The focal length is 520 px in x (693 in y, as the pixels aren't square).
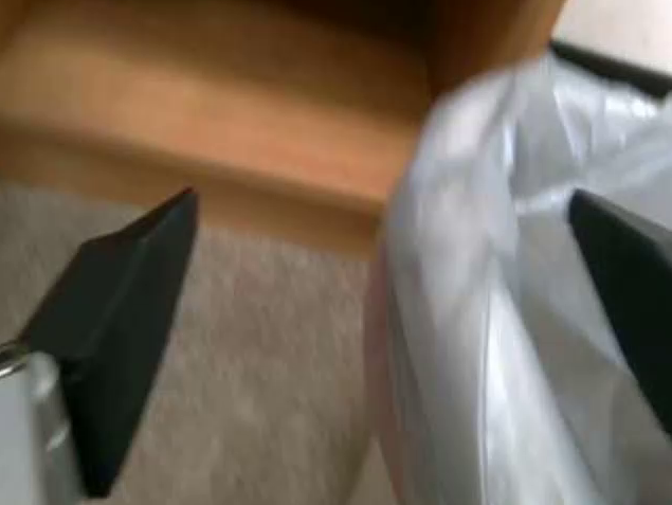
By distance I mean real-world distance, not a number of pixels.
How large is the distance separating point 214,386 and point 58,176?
0.179 metres

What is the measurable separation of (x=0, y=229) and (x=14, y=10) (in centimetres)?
13.3

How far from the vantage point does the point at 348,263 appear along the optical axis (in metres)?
0.451

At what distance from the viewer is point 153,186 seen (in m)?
0.410

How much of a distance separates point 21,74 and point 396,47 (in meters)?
0.348

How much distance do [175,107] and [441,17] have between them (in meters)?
0.270

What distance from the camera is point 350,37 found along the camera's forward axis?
1.734 ft

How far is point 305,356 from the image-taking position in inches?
15.81

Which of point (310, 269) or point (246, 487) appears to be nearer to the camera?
point (246, 487)

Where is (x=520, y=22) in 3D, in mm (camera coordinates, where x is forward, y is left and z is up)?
(353, -129, 121)

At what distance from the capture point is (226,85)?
44.3 centimetres

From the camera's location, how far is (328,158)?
1.406ft

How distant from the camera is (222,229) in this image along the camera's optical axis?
43.4cm

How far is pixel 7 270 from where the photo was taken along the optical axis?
1.227 ft

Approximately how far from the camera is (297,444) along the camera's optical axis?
0.368 m

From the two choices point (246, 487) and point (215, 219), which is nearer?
point (246, 487)

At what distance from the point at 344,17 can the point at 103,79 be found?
10.02 inches

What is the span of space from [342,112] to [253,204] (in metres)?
0.107

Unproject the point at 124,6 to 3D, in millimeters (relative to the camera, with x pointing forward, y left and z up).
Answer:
(459, 193, 168)

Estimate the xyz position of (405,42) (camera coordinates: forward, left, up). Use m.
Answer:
(0.550, -0.076, 0.171)
